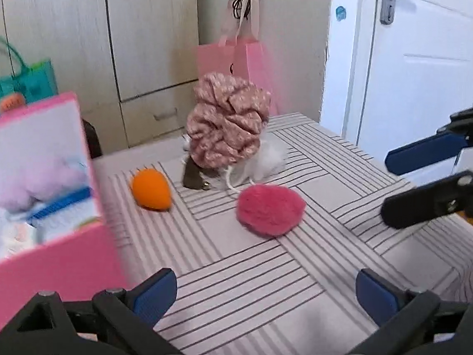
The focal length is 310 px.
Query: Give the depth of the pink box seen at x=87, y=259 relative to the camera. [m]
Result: approximately 0.147 meters
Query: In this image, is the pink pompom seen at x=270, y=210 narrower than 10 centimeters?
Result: yes
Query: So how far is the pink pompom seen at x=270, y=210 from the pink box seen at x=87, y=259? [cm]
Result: approximately 17.4 centimeters
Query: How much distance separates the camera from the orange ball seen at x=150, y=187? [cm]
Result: approximately 30.8 centimeters
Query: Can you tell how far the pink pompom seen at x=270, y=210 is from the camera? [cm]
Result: approximately 28.7 centimeters
